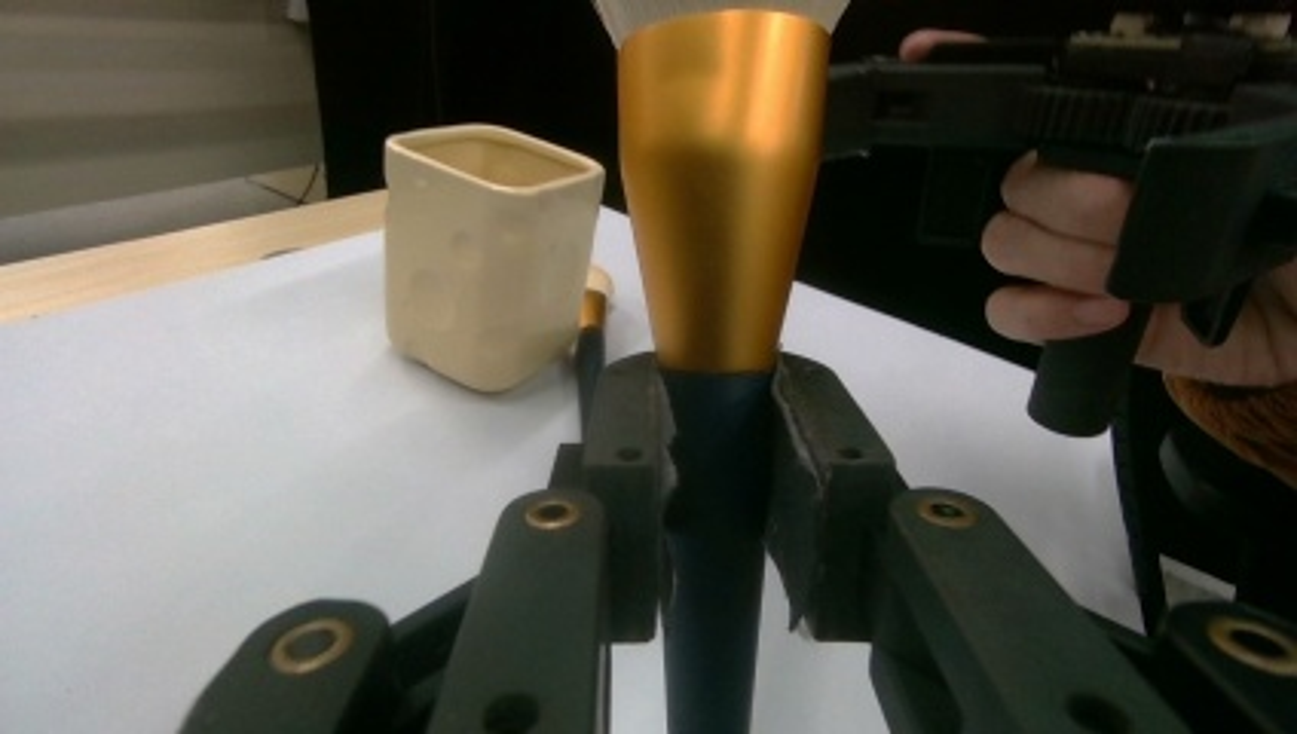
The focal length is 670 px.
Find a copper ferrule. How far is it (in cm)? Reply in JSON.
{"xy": [723, 71], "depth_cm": 7.3}
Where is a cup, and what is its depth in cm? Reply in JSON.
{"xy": [494, 194], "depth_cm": 27.2}
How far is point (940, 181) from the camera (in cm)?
19.0
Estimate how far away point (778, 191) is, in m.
0.077
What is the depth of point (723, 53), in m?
0.073
